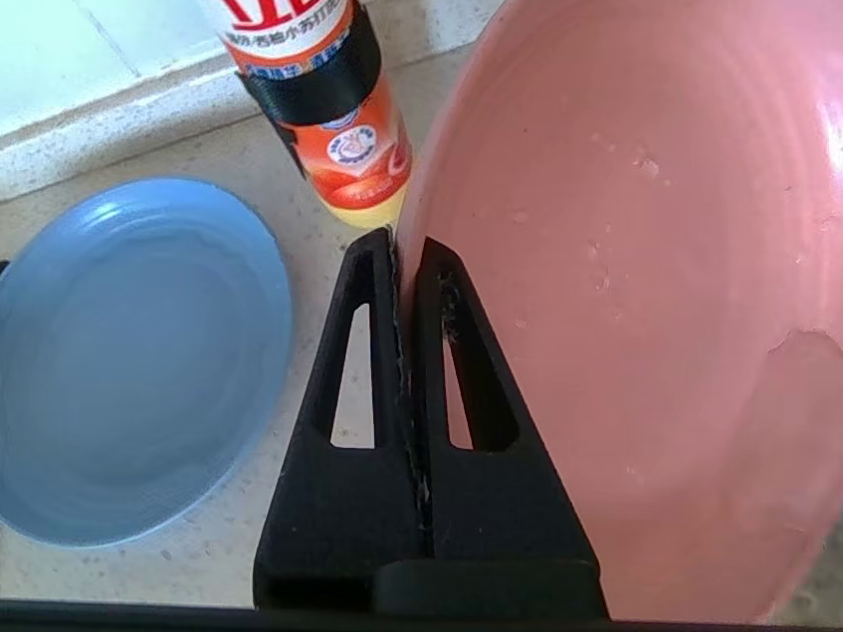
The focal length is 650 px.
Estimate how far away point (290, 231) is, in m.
0.38
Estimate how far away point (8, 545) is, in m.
0.34
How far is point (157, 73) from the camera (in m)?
0.40
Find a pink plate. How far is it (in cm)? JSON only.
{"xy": [667, 244], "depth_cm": 19.2}
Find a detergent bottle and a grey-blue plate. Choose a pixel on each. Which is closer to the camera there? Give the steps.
Detergent bottle: pixel (299, 45), depth ≈ 24.6 cm
Grey-blue plate: pixel (119, 363), depth ≈ 37.5 cm
Comparison: 24.6 < 37.5
Closer: detergent bottle
